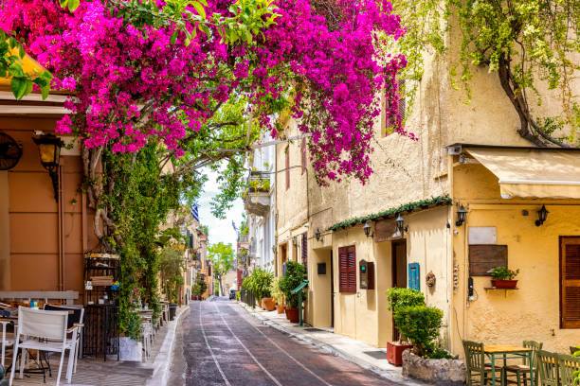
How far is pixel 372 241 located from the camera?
16562mm

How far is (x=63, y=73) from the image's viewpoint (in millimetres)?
8961

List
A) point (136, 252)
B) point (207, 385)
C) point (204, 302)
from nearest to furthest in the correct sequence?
point (207, 385) < point (136, 252) < point (204, 302)

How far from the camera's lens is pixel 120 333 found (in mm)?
11969

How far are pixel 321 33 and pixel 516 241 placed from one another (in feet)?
16.4

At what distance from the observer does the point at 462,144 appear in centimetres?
1153

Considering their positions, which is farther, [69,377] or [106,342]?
[106,342]

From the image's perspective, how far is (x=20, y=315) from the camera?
25.0 feet

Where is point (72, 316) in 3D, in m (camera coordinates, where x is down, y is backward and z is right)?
(1.69, -9.00, -2.97)

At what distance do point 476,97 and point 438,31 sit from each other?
1.56 meters

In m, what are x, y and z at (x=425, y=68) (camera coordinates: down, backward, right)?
(-2.54, -13.44, 2.75)

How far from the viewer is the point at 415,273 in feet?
45.1

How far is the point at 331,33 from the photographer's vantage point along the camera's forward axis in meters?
11.3

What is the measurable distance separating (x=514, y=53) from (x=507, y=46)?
0.19 m

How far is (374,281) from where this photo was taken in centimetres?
1652

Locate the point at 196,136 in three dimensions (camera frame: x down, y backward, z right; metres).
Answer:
(-1.44, -16.86, -2.38)

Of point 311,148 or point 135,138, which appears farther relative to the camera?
point 311,148

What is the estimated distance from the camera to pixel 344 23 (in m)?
12.0

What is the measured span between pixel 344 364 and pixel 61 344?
729 cm

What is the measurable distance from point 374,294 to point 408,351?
4.67 metres

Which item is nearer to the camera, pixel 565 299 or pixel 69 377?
pixel 69 377

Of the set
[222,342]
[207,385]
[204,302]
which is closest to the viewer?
[207,385]

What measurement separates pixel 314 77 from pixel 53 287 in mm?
5903
